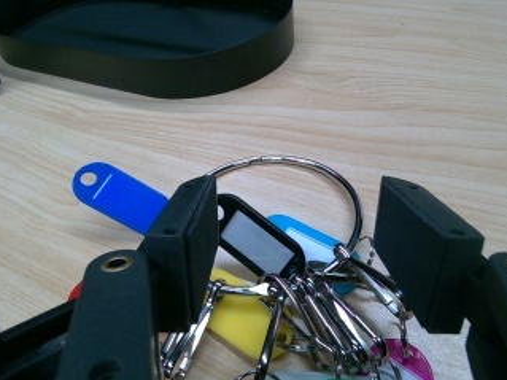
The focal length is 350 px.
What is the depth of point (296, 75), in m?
0.245
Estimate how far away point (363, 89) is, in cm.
22.6
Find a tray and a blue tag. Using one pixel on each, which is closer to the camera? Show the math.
Tray: pixel (154, 48), depth ≈ 28.9 cm
Blue tag: pixel (105, 186), depth ≈ 15.3 cm
Compare the depths: 15.3 < 28.9
Closer to the camera: blue tag
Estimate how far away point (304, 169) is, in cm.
18.2
